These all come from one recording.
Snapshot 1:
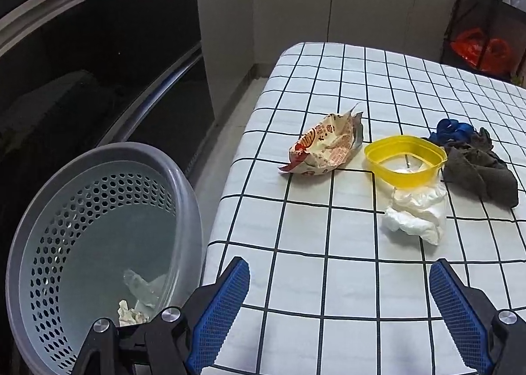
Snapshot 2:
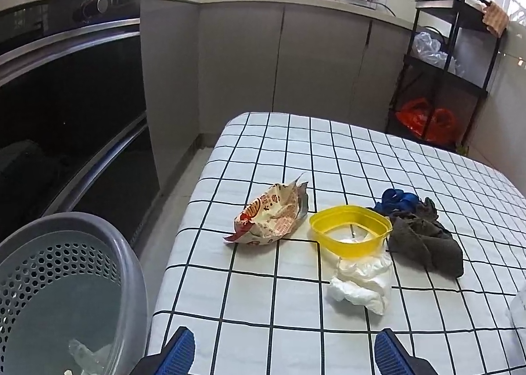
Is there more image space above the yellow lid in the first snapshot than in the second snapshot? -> no
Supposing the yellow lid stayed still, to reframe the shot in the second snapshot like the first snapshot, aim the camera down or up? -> down
